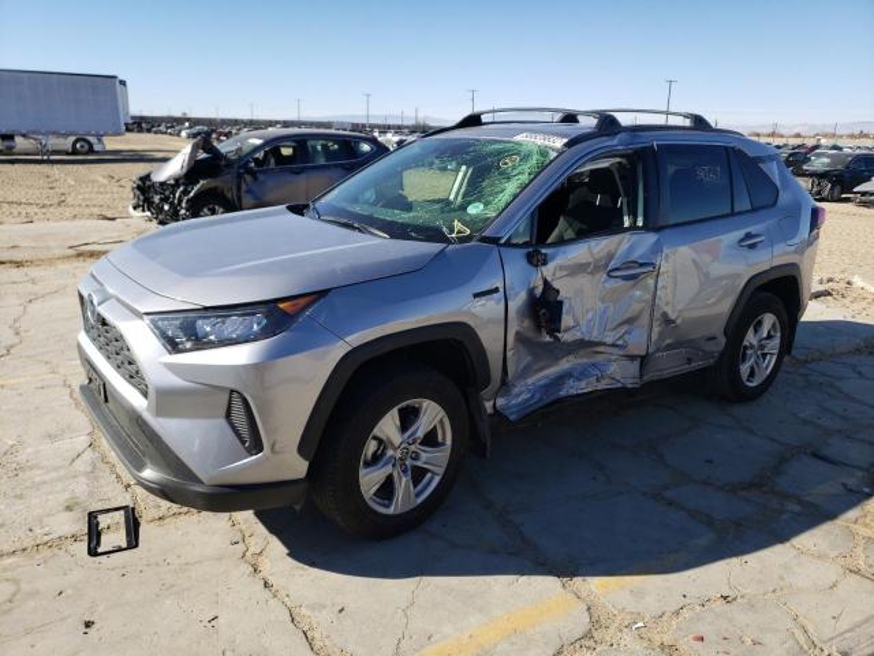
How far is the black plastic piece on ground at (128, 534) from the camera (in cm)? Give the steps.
Edge pixels: (86, 531), (139, 531)
Physical size ≈ 23.5 cm
Size in the image = 139 − 86 = 53 px
Focal length ≈ 710 px
Depth = focal length × physical size / size in the image = 710 × 23.5 / 53 = 314.8 cm
